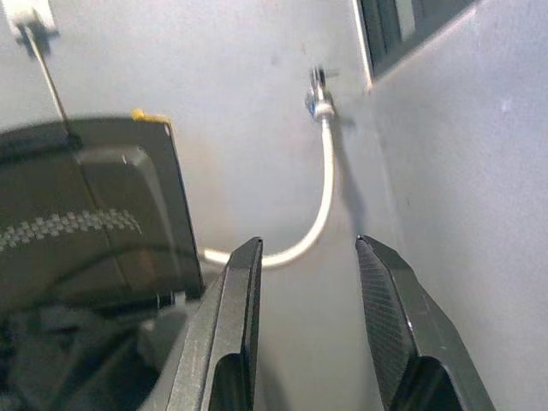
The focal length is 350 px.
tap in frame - yes
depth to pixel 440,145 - 53.0 cm
